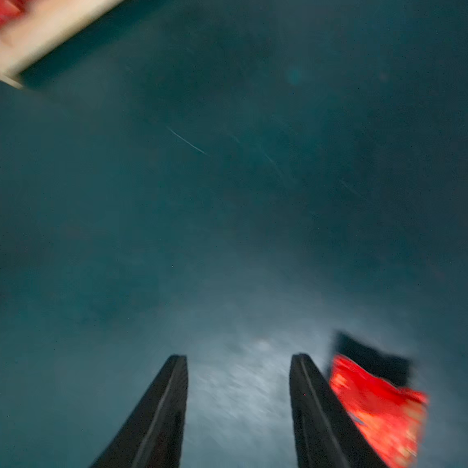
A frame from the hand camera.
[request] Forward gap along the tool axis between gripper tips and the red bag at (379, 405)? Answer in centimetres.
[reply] About 4.2 centimetres along the axis.
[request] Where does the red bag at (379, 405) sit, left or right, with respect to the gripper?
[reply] Looks like right.
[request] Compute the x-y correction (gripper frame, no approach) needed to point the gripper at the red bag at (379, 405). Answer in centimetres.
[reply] Move the gripper 9.2 centimetres to the right and 8.7 centimetres down.
